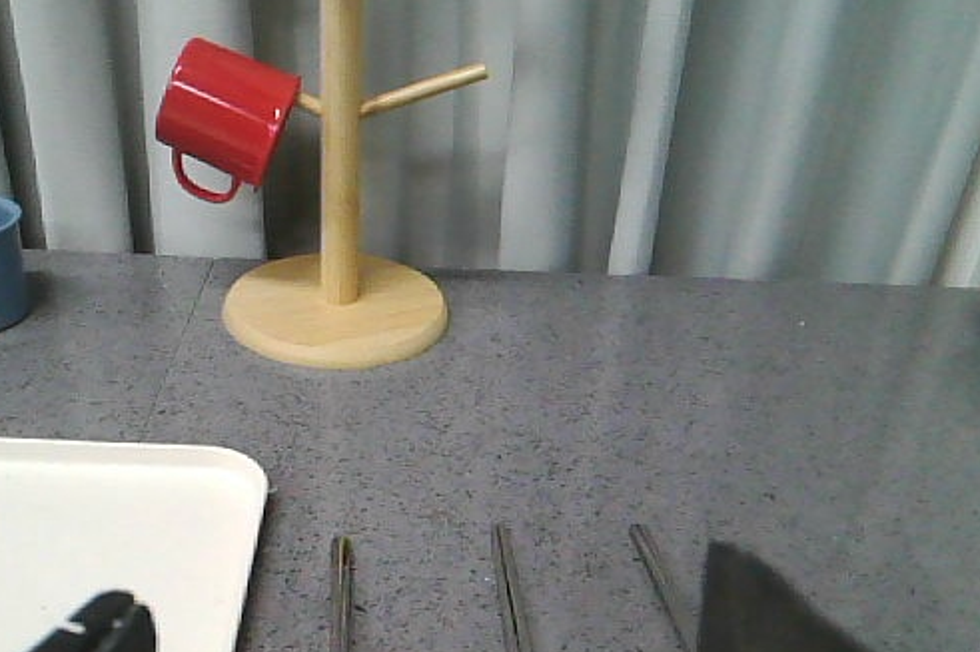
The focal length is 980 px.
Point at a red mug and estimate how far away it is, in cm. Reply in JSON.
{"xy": [228, 104], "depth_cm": 57.2}
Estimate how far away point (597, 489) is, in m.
0.51
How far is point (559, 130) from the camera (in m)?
0.68
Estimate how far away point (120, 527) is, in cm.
46.2
